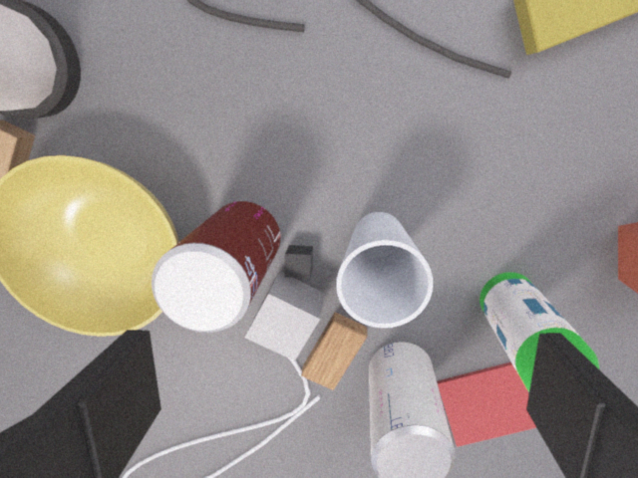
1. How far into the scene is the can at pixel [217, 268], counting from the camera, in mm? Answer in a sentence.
The camera sees the can at pixel [217, 268] at a depth of 278 millimetres.
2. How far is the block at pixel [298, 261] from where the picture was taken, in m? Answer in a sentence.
The camera is separated from the block at pixel [298, 261] by 0.379 metres.
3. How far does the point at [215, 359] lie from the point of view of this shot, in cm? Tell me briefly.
The point at [215, 359] sits 45.1 centimetres from the camera.
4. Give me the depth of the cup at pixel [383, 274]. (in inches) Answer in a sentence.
Seen from the camera, the cup at pixel [383, 274] lies at a depth of 14.2 inches.
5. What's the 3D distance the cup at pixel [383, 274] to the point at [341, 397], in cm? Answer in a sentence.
The cup at pixel [383, 274] and the point at [341, 397] sit about 17.2 centimetres from each other.
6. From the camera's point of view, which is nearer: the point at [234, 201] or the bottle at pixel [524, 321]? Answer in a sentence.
Between the point at [234, 201] and the bottle at pixel [524, 321], the one that comes first in depth is the bottle at pixel [524, 321].
